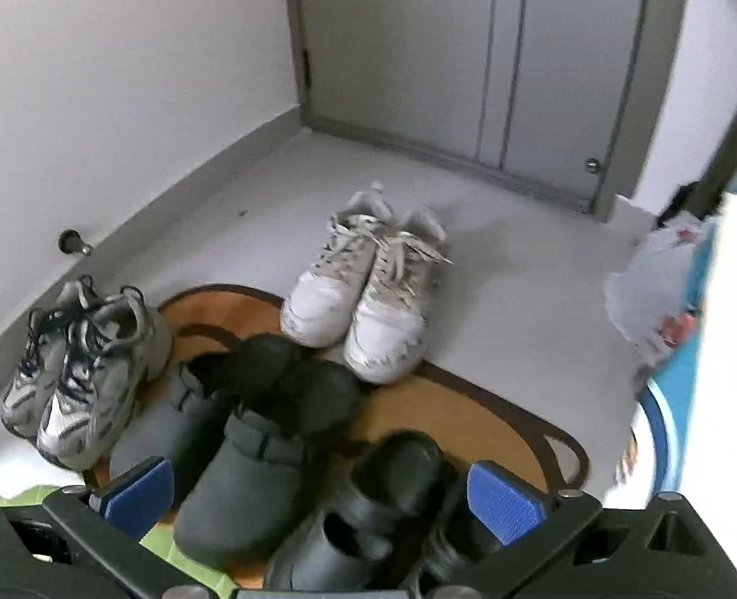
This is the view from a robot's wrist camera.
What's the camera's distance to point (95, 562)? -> Seen from the camera, point (95, 562) lies at a depth of 56 mm.
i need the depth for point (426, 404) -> The depth of point (426, 404) is 571 mm.
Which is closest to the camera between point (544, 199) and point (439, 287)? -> Point (544, 199) and point (439, 287) differ in depth, and the closer of them is point (439, 287).
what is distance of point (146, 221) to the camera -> Measured from the camera, point (146, 221) is 759 mm away.
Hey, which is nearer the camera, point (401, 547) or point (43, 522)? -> Between point (43, 522) and point (401, 547), the nearer to the camera turns out to be point (43, 522).
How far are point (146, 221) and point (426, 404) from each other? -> The real-world distance between point (146, 221) and point (426, 404) is approximately 580 mm.
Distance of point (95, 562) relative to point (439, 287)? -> The straight-line distance between point (439, 287) and point (95, 562) is 684 mm.
